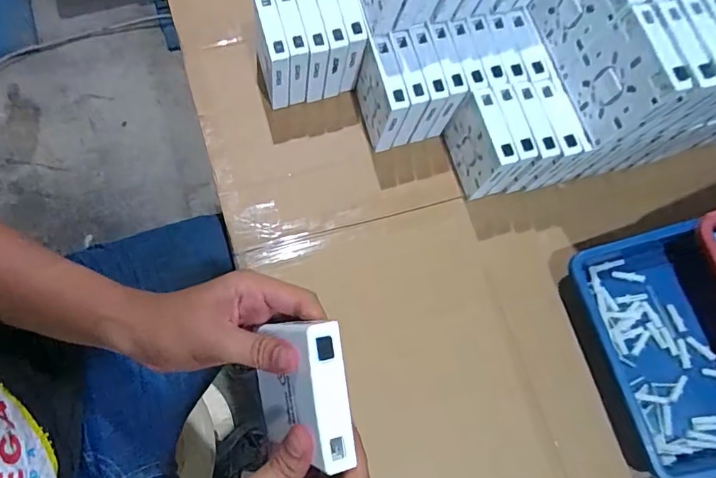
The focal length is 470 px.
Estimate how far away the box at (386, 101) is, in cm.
51.5
